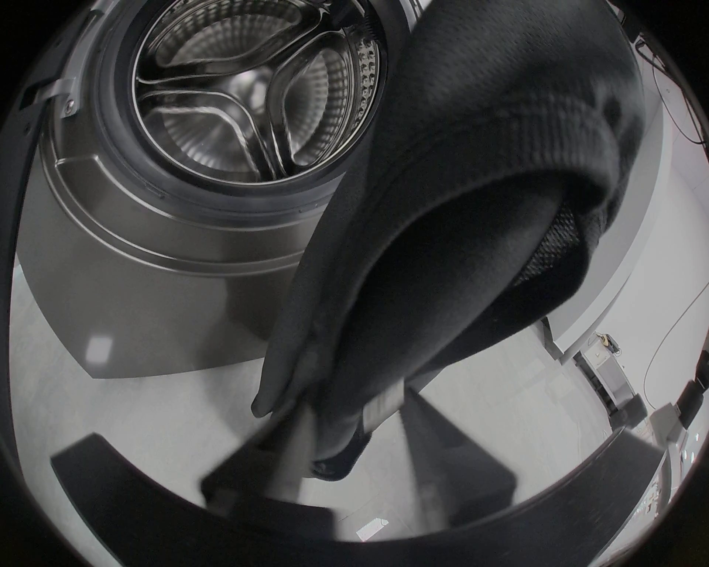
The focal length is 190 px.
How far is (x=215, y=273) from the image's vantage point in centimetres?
19.5

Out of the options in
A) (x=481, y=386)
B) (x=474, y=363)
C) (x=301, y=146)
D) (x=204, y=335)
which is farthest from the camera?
(x=474, y=363)

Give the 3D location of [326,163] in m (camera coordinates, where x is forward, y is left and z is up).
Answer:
(0.246, 0.040, 0.171)

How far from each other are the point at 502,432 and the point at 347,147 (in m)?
0.862

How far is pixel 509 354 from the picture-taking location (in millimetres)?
816

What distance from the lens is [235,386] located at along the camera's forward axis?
0.306m

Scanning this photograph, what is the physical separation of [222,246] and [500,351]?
1.159 m

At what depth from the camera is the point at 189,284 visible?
182 millimetres

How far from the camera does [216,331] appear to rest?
0.249 m

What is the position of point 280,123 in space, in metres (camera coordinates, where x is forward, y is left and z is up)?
(0.336, 0.165, 0.356)

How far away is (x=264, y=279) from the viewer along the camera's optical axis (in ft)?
0.793

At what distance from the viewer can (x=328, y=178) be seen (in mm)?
223

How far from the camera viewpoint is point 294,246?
239 millimetres

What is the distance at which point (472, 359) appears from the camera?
67.4cm

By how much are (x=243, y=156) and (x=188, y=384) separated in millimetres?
487

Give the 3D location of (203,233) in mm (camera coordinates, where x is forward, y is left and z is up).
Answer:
(164, 156, 51)

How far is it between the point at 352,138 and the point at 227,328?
1.119 feet

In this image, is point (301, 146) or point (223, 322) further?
point (301, 146)

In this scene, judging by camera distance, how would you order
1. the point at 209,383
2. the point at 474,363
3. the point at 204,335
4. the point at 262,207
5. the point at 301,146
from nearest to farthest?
1. the point at 262,207
2. the point at 204,335
3. the point at 209,383
4. the point at 301,146
5. the point at 474,363

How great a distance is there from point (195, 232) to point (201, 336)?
0.559ft

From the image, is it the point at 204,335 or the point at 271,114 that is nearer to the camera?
the point at 204,335

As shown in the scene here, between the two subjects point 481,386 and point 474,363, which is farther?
point 474,363

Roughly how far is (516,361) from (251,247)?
1243 millimetres
